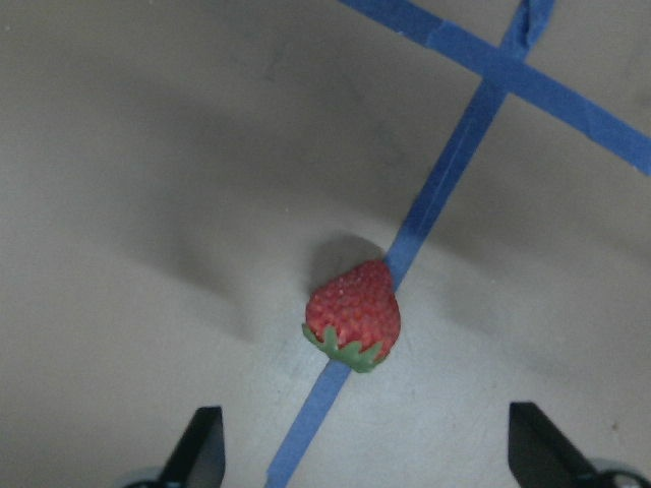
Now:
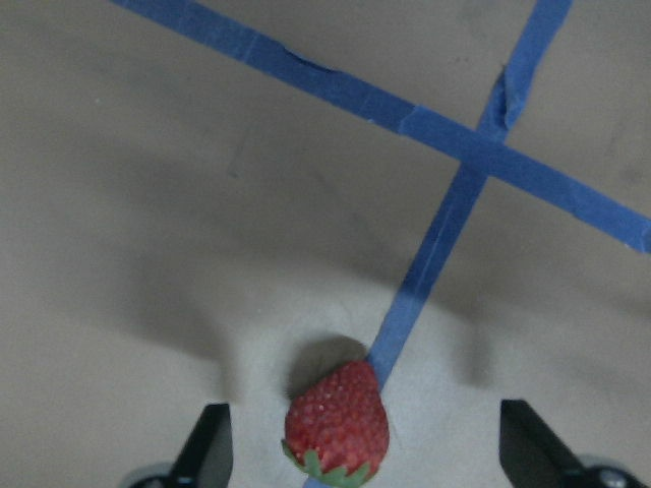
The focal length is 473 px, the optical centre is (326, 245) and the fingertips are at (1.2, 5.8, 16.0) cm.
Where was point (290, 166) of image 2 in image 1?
[323, 72]
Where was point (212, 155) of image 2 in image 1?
[251, 58]
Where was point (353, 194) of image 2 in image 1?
[379, 103]
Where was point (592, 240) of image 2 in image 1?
[603, 162]
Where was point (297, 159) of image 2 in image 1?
[330, 66]
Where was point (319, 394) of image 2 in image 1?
[339, 283]
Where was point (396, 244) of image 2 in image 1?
[416, 154]
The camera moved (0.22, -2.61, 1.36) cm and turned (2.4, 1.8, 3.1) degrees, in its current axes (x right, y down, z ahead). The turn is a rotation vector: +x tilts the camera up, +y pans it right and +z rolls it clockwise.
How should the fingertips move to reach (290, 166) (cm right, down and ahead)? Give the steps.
Same point in image 1: (323, 72)
Lens distortion: small
With the camera's turn undone = (323, 72) rotated by (-2.4, -1.8, -3.1) degrees = (300, 95)
Disparity in y = 95 - 166 = -71 px
Pixels from centre = 95 - 245 = -150 px
Depth = (focal length * move down - pixels from centre * move ahead) / disparity = (473 * (-2.61) - (-150) * 1.36) / (-71) = (-1234.53 - (-204)) / (-71) = -1030.53 / (-71) = 14.5 cm
Right of the camera = (x - centre x) * depth / focal length = (290 - 326) * 14.5 / 473 = -1.1 cm
Down from the camera = (y - centre y) * depth / focal length = (166 - 245) * 14.5 / 473 = -2.4 cm
From the fingertips = (right, down, depth) - fingertips = (-1.1, -2.4, 14.5) - (1.2, 5.8, 16.0) = (-2.3, -8.2, -1.5) cm
If I closed now, would that point be between the fingertips? no
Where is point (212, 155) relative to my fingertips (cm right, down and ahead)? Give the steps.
Same point in image 1: (251, 58)
Lens distortion: small
With the camera's turn undone = (251, 58) rotated by (-2.4, -1.8, -3.1) degrees = (228, 84)
Disparity in y = 84 - 155 = -71 px
Pixels from centre = 84 - 245 = -161 px
Depth = (focal length * move down - pixels from centre * move ahead) / disparity = (473 * (-2.61) - (-161) * 1.36) / (-71) = (-1234.53 - (-218.96)) / (-71) = -1015.57 / (-71) = 14.3 cm
Right of the camera = (x - centre x) * depth / focal length = (212 - 326) * 14.3 / 473 = -3.4 cm
Down from the camera = (y - centre y) * depth / focal length = (155 - 245) * 14.3 / 473 = -2.7 cm
From the fingertips = (right, down, depth) - fingertips = (-3.4, -2.7, 14.3) - (1.2, 5.8, 16.0) = (-4.6, -8.5, -1.7) cm
If I closed now, would that point be between the fingertips? no
